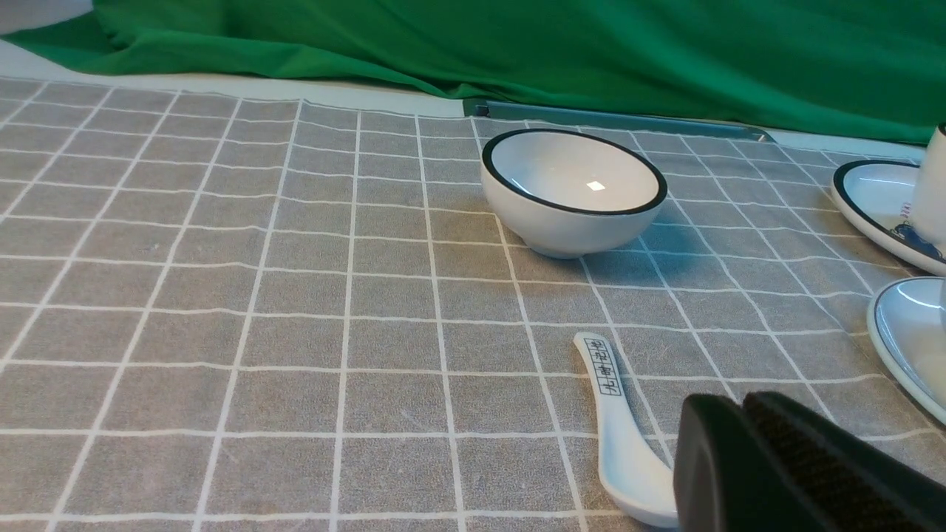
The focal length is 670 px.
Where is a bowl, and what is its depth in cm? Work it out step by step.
Location: (573, 189)
Edge pixels: (485, 193), (666, 193)
Apparent span = 666 - 485 = 181 px
True span: about 10.8 cm
Depth = focal length * true span / apparent span = 670 * 10.8 / 181 = 40.0 cm
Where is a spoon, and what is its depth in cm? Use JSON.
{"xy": [635, 473], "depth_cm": 27.8}
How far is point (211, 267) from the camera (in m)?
0.358
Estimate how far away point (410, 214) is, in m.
0.435
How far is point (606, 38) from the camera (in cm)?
60.6
